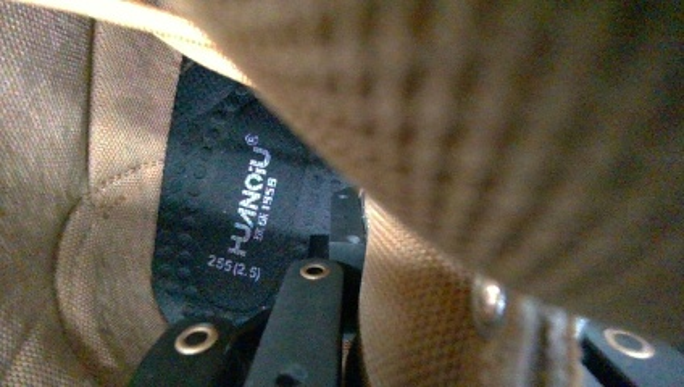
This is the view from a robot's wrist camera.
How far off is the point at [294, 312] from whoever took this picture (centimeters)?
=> About 6.6 cm.
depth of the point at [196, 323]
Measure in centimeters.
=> I'd say 6.3 cm.
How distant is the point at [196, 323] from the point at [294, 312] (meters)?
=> 0.018 m or so.
